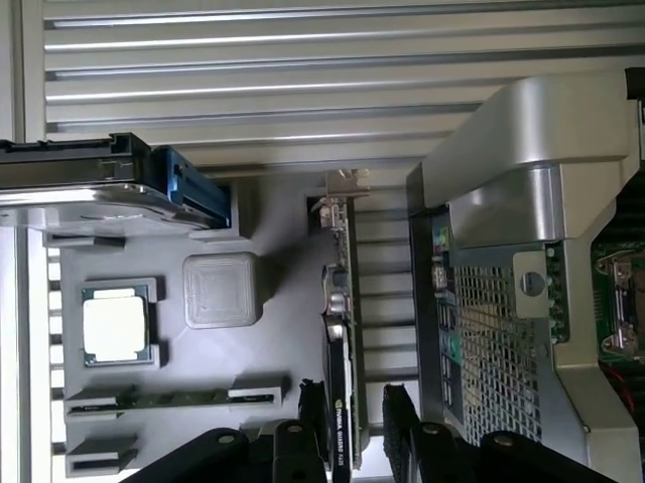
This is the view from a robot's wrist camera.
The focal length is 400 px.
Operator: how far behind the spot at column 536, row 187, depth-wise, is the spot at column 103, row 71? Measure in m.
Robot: ~0.167 metres.
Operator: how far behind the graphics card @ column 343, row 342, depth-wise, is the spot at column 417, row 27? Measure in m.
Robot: ~0.094 metres.
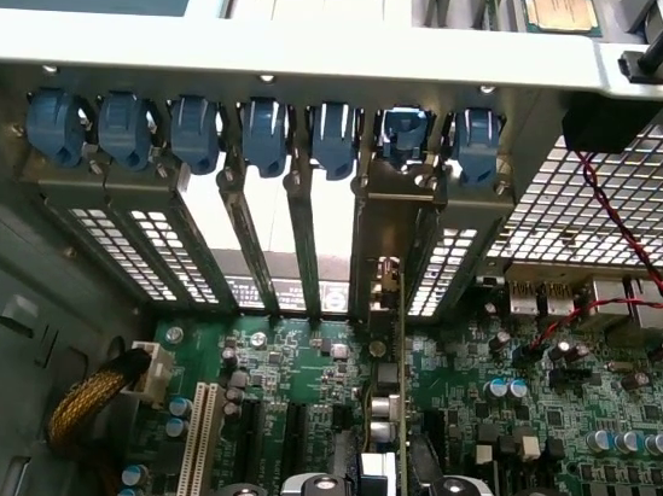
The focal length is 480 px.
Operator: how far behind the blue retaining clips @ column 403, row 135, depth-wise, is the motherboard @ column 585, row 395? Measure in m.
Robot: ~0.079 metres.
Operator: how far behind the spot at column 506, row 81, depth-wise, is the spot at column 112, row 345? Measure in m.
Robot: ~0.105 metres.
